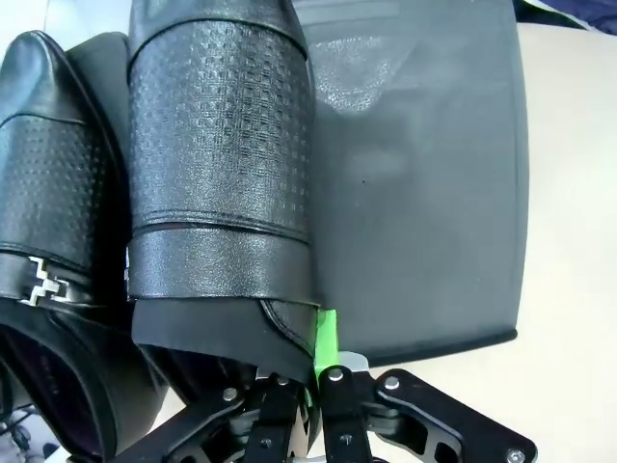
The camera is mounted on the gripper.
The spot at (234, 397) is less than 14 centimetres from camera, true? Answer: Yes
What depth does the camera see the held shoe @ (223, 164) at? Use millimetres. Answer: 101 millimetres
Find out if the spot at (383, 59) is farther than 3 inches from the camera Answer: Yes
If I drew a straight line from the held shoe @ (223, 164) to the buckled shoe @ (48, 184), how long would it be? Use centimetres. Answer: 11.9 centimetres
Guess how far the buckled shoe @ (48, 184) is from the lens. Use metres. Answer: 0.145 metres
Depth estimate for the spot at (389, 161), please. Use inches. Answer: 7.3 inches
